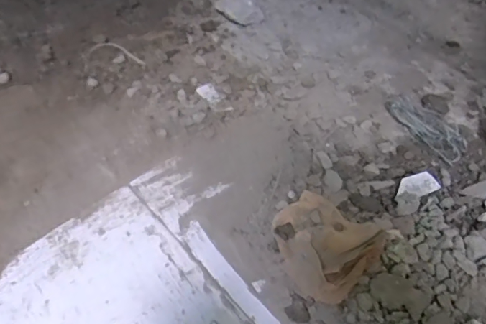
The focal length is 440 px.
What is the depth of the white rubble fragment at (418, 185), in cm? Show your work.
Opposite edges: (395, 194), (438, 182)
Real size ≈ 6.2 cm
Size in the image = √((438 - 395)² + (194 - 182)²) = 45 px
Depth = focal length · real size / size in the image = 440 · 6.2 / 45 = 60.6 cm
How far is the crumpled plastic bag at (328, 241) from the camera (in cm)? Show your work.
Opposite edges: (370, 222), (304, 295)
Real size ≈ 12.6 cm
Size in the image = √((370 - 304)² + (295 - 222)²) = 98 px
Depth = focal length · real size / size in the image = 440 · 12.6 / 98 = 56.6 cm
